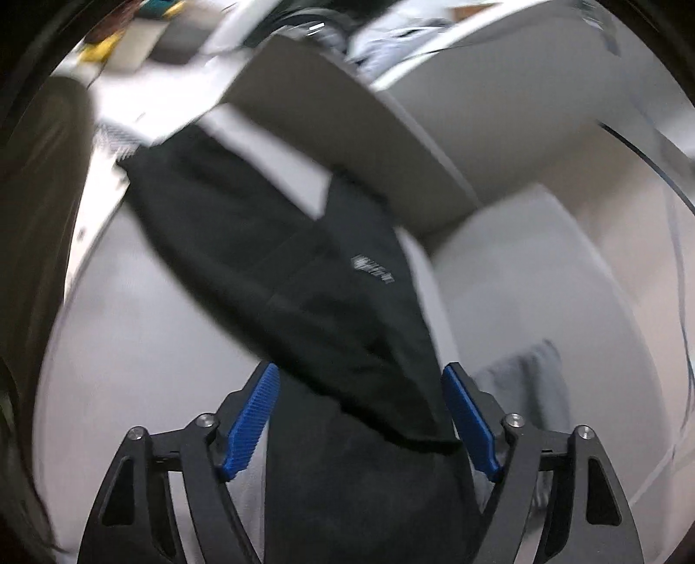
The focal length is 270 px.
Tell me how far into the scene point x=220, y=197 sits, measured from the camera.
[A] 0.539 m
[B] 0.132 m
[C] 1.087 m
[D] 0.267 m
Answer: [D] 0.267 m
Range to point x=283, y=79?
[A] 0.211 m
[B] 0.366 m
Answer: [B] 0.366 m
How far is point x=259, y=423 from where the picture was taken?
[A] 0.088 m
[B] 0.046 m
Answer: [A] 0.088 m
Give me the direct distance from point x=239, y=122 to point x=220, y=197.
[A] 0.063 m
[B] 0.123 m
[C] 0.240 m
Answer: [C] 0.240 m
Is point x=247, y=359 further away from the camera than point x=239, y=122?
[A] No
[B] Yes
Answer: [A] No
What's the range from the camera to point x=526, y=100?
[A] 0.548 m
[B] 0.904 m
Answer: [A] 0.548 m
